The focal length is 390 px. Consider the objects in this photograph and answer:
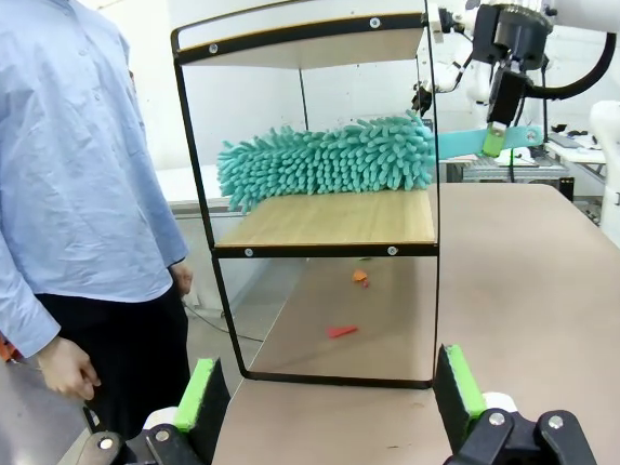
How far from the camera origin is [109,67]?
0.559 metres

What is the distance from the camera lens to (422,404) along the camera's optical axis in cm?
34.0

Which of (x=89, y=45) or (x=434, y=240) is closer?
(x=434, y=240)

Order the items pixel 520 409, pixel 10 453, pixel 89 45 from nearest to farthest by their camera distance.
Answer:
1. pixel 520 409
2. pixel 89 45
3. pixel 10 453

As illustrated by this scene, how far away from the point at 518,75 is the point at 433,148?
0.124 m

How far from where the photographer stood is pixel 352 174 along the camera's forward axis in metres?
0.436

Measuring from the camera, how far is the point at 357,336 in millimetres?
464

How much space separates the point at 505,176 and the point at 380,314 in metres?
1.565

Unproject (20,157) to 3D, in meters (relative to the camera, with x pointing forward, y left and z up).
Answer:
(0.410, 0.380, 0.106)

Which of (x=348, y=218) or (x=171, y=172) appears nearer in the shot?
(x=348, y=218)

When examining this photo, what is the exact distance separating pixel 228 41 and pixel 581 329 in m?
0.497

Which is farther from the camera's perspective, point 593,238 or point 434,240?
point 593,238

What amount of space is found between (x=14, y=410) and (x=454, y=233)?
2.021 metres

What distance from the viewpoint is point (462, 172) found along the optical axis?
180.4 centimetres

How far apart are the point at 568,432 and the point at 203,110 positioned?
2.164 metres

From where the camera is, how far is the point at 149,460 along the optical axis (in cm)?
8.3

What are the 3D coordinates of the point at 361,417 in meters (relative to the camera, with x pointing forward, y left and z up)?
(0.336, -0.049, -0.174)

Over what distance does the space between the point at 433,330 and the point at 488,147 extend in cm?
22.7

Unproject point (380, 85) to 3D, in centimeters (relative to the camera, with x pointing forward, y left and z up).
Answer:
(318.0, -60.4, 126.9)

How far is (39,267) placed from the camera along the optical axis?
458 mm

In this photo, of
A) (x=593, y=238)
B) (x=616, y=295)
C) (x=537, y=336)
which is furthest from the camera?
(x=593, y=238)

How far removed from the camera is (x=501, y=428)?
0.274ft

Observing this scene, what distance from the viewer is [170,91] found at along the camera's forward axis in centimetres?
179.9
